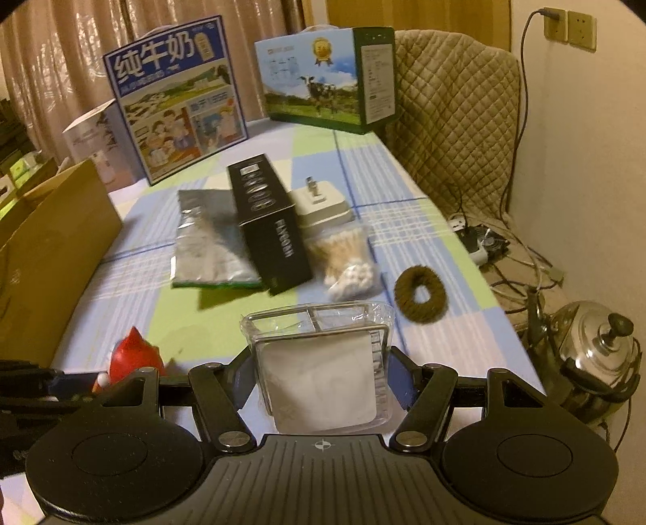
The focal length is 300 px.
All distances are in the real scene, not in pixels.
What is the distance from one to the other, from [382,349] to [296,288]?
5.91 inches

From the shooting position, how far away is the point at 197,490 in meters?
0.040

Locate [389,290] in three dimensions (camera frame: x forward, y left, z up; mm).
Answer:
(253, -57, -9)

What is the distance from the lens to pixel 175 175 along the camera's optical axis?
0.500m

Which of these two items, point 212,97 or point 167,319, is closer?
point 167,319

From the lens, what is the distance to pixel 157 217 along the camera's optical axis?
0.402 metres

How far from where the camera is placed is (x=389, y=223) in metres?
0.316

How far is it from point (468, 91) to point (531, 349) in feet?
2.000

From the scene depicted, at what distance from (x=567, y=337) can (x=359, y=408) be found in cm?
42.1

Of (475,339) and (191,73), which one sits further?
(191,73)

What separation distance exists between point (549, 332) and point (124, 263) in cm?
64.4

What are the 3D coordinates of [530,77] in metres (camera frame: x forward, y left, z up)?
(0.509, -0.541, 0.524)

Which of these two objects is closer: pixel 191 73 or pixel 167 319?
pixel 167 319

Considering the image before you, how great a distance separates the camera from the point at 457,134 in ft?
2.156

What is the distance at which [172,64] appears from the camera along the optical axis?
377mm

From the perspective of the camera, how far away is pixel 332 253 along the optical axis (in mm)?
269

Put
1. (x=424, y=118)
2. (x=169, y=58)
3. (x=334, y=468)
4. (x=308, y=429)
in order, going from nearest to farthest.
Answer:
1. (x=334, y=468)
2. (x=308, y=429)
3. (x=169, y=58)
4. (x=424, y=118)

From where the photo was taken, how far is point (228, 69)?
1.470 ft

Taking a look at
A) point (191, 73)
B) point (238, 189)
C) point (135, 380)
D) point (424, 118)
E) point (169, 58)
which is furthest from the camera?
point (424, 118)

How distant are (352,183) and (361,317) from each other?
289 mm

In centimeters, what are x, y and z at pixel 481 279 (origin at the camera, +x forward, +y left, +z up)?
(24.5, -14.2, 0.0)

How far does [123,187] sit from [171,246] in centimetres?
33.2

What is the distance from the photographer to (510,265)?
0.660m
